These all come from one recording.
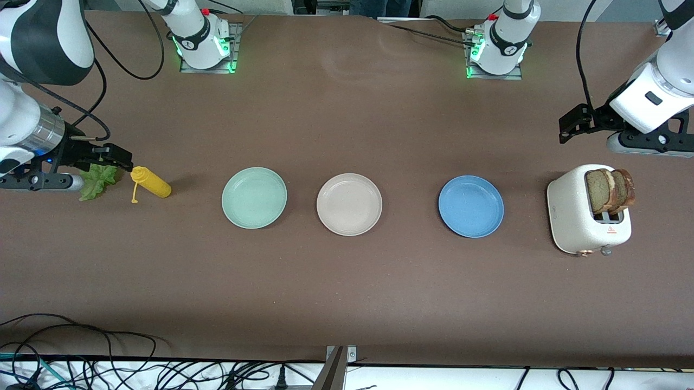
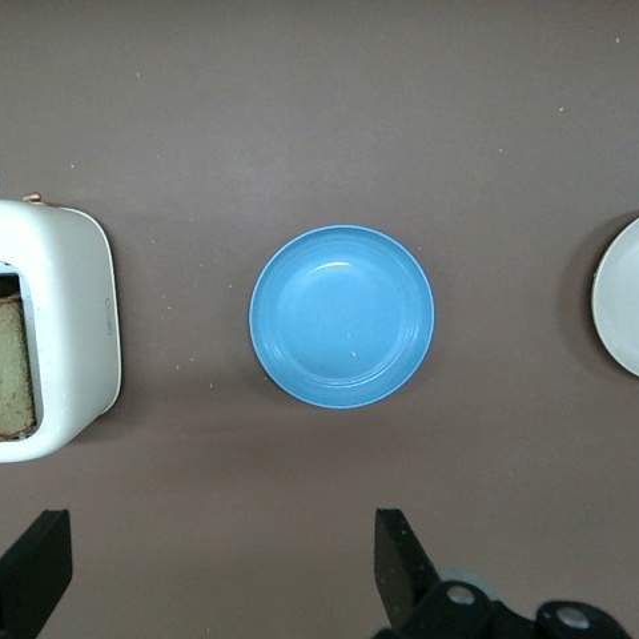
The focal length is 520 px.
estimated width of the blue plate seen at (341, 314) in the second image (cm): 20
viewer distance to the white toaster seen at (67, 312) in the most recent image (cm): 44
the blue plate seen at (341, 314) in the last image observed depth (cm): 57
